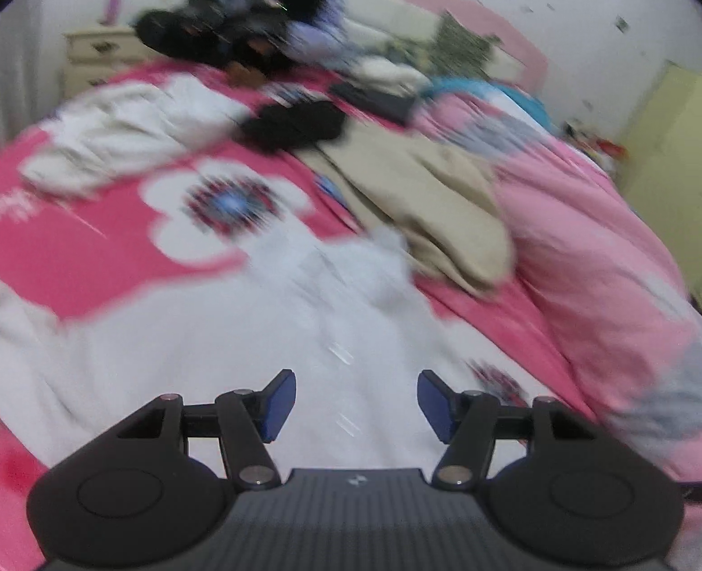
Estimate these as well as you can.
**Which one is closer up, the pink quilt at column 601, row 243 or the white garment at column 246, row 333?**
the white garment

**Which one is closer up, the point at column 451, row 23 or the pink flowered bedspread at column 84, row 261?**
the pink flowered bedspread at column 84, row 261

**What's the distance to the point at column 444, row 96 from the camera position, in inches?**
about 27.1in

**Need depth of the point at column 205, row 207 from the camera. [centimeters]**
about 40.1cm

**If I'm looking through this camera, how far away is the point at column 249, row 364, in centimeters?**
about 28.6cm

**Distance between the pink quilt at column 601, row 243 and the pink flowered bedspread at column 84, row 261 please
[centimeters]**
about 69.3cm

